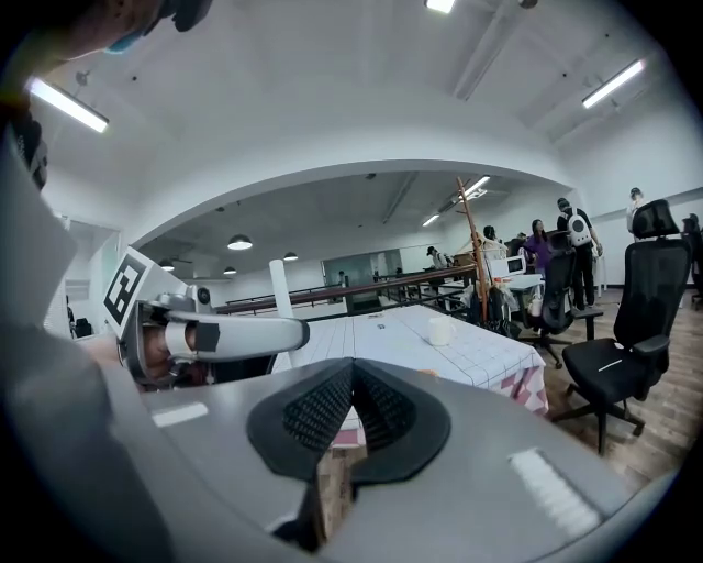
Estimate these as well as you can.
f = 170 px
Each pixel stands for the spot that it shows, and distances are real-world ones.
A straight line from pixel [476, 167] to pixel [427, 341] would be 2.16 metres long.
Pixel [249, 136] sits 1.37 metres from the camera.
From pixel [450, 183] to pixel [313, 146] it is 4.45 metres.
Between pixel [427, 341] and pixel [476, 167], the one closer to the camera is pixel [427, 341].
Of the two, pixel [208, 338] and pixel [450, 183], the farther is pixel [450, 183].
The camera sees pixel [392, 158] at a depth of 1.41 metres.
The distance between the lens and pixel [313, 146] is 1.40 metres.
The segment joining pixel [392, 158] and pixel [249, 136] has a length of 1.63 metres.
